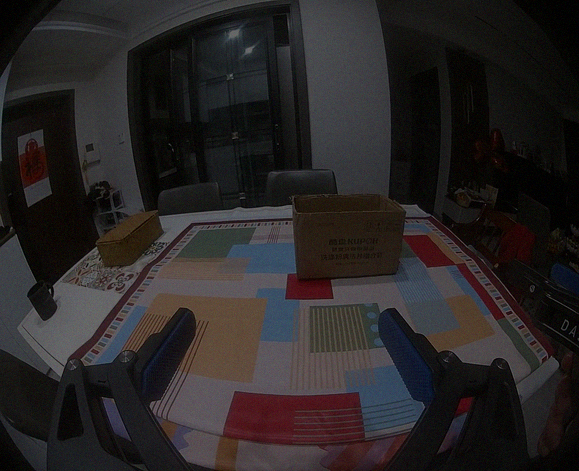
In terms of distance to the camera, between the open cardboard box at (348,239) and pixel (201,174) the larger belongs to pixel (201,174).
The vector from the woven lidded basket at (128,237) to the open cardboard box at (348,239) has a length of 65 cm.
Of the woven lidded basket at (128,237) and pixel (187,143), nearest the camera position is the woven lidded basket at (128,237).
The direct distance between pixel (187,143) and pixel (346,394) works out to 203 cm.
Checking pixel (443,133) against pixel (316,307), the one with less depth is pixel (316,307).
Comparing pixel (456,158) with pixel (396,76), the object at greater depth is pixel (396,76).
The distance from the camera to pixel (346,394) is 25 cm.
